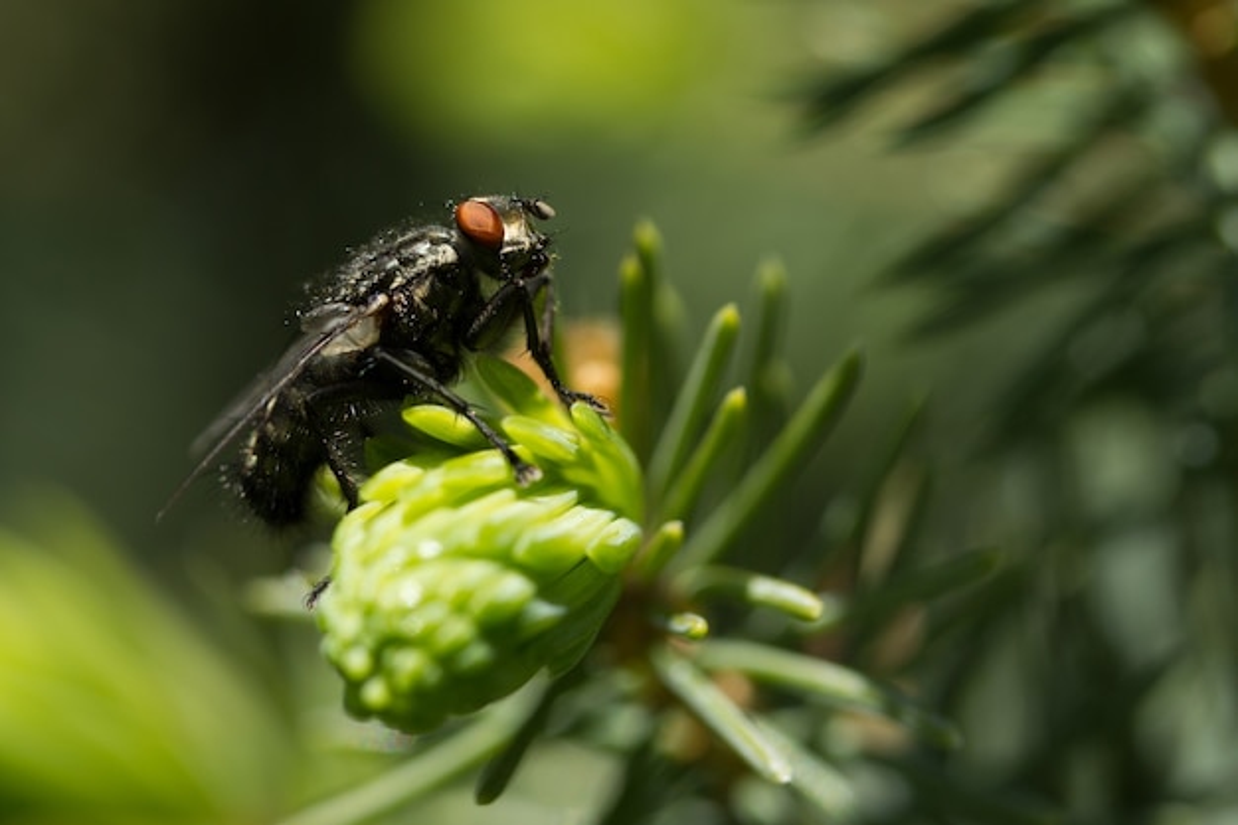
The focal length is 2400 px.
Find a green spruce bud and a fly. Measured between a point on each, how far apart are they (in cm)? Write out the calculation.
Green spruce bud: pixel (479, 560), depth: about 4.8 cm
Fly: pixel (388, 351), depth: about 5.6 cm
Gap in the image plane: about 0.5 cm
Depth gap = 5.6 - 4.8 = 0.8 cm
Straight-line distance = sqrt(gap in the image plane^2 + depth gap^2) = sqrt(0.5^2 + 0.8^2) = 0.9 cm
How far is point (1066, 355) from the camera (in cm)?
6.3
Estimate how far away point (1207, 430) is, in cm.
6.0
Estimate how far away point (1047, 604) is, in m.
0.062
